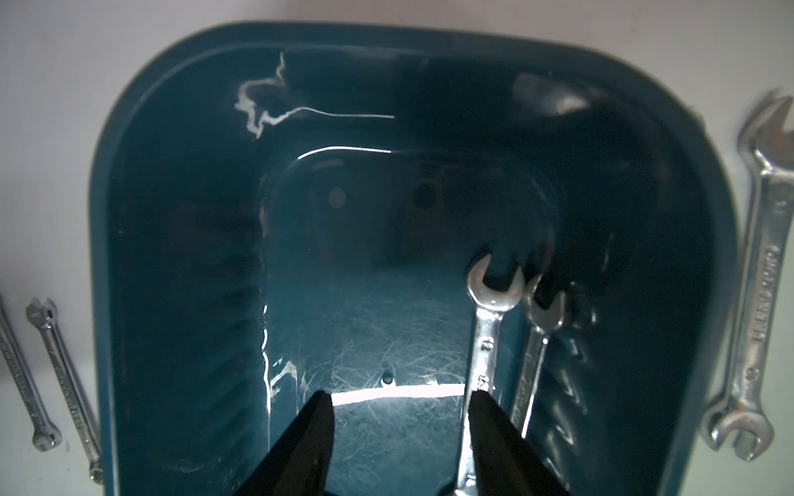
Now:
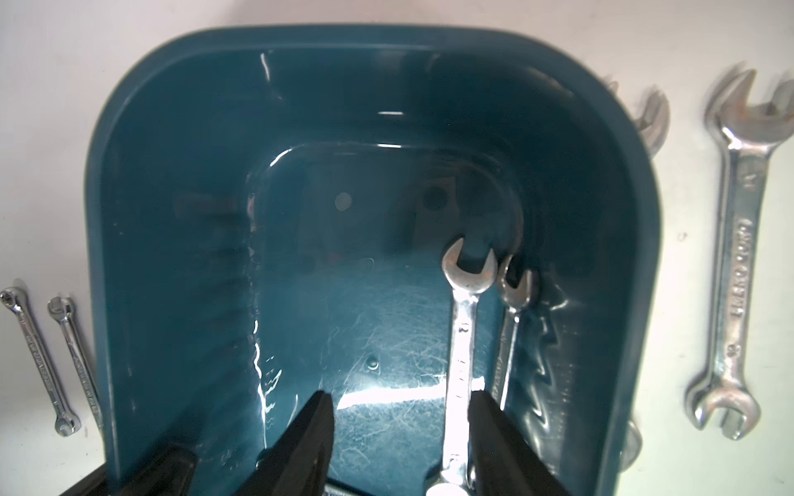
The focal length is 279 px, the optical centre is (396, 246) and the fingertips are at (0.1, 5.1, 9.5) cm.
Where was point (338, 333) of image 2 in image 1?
[352, 347]
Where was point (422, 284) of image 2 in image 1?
[443, 299]
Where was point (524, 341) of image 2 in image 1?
[550, 362]
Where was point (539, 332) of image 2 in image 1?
[568, 354]
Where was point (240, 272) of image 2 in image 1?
[250, 280]
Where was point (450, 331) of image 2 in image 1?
[471, 348]
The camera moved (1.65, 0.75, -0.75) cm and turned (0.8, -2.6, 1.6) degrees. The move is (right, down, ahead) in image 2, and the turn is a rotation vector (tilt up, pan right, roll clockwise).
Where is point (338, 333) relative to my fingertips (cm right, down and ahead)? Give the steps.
In image 1: (352, 347)
Lens distortion: small
Without the rotation = (352, 347) rotated by (-0.8, 2.6, -1.6) degrees = (368, 352)
Shift in x = 368 - 338 = 30 px
Pixels from centre = 368 - 396 = -28 px
Depth = (focal length * move right - pixels from centre * move ahead) / shift = (279 * 1.65 - (-28) * (-0.75)) / 30 = (460.35 - 21) / 30 = 439.35 / 30 = 14.6 cm
Right of the camera ≈ -3.0 cm
Down from the camera ≈ 4.3 cm
Offset = (right, down, depth) - fingertips = (-3.0, 4.3, 14.6) - (0.1, 5.1, 9.5) = (-3.1, -0.8, 5.1) cm
If I closed now, would that point be between the fingertips? no
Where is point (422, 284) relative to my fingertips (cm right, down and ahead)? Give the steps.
In image 1: (443, 299)
Lens distortion: small
Without the rotation = (443, 299) rotated by (-0.8, 2.6, -1.6) degrees = (458, 302)
Shift in x = 458 - 422 = 36 px
Pixels from centre = 458 - 396 = 62 px
Depth = (focal length * move right - pixels from centre * move ahead) / shift = (279 * 1.65 - 62 * (-0.75)) / 36 = (460.35 - (-46.5)) / 36 = 506.85 / 36 = 14.1 cm
Right of the camera = (x - centre x) * depth / focal length = (422 - 396) * 14.1 / 279 = 1.3 cm
Down from the camera = (y - centre y) * depth / focal length = (284 - 246) * 14.1 / 279 = 1.9 cm
Offset = (right, down, depth) - fingertips = (1.3, 1.9, 14.1) - (0.1, 5.1, 9.5) = (1.2, -3.2, 4.6) cm
If I closed now, would that point be between the fingertips? no
